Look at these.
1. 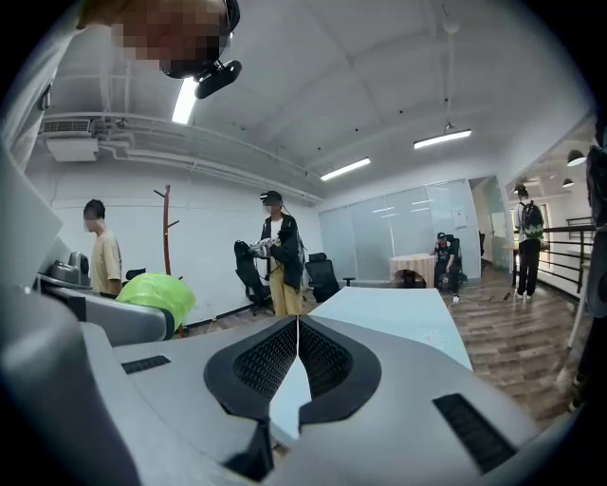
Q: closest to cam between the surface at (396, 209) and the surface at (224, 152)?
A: The surface at (224, 152).
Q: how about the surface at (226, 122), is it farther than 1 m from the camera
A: Yep.
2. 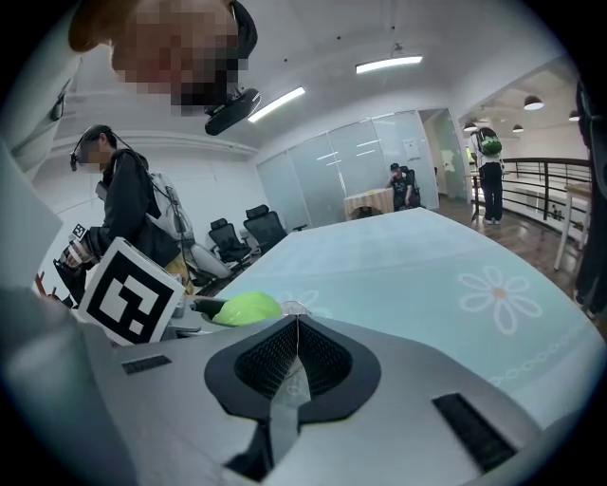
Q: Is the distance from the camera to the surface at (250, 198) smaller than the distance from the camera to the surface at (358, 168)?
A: Nope.
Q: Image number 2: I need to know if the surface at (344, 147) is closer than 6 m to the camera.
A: Yep.
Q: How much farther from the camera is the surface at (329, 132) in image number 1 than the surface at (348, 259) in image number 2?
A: 2.36 m.
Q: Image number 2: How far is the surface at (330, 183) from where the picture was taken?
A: ~3.24 m.
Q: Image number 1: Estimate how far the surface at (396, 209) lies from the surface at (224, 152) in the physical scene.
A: ~4.22 m.
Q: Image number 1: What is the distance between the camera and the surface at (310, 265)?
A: ~2.48 m.
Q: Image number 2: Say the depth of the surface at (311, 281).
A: ~0.38 m.
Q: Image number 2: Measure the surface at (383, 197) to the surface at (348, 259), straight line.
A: ~2.31 m.
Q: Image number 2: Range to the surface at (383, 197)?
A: ~2.19 m.
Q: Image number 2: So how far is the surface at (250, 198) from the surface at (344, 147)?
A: ~2.60 m.
